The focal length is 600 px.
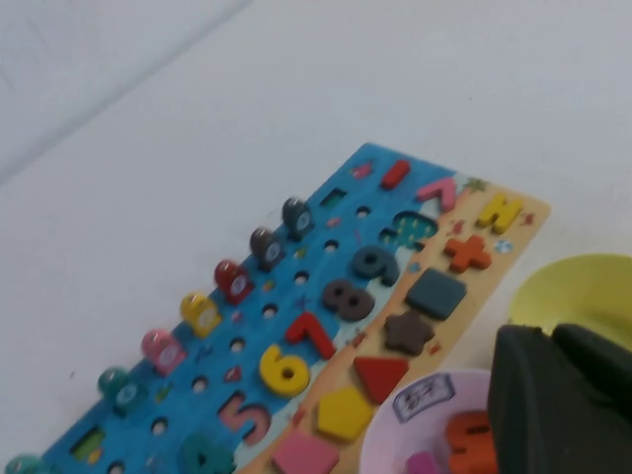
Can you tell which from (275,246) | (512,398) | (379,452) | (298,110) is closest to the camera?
(512,398)

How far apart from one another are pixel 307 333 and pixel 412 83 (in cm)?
31.4

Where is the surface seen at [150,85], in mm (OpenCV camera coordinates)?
(-206, -195, 747)

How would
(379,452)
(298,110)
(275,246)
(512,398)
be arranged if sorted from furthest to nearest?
(298,110), (275,246), (379,452), (512,398)

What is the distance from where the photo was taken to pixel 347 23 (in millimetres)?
737

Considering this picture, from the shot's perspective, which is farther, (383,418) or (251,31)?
(251,31)

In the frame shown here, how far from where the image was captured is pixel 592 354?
0.327 feet

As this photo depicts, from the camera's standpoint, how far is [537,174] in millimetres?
486

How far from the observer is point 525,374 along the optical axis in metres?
0.092

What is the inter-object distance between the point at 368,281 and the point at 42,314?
28.6 cm

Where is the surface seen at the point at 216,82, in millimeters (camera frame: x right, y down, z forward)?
(-120, -192, 718)

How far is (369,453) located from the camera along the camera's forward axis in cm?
33.7

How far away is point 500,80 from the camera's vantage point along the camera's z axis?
581 mm

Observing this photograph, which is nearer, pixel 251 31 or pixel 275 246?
pixel 275 246

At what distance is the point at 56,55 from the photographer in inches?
25.74

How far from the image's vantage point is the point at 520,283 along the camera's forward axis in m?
0.421

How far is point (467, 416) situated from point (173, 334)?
22.2cm

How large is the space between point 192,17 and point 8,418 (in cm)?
53.1

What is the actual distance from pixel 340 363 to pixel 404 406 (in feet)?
0.208

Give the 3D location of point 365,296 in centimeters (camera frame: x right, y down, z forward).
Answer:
(3.5, 3.9, 43.1)

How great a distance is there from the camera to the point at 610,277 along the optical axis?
0.385 m

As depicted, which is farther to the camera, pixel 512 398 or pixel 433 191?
pixel 433 191

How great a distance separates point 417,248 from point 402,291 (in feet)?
0.143
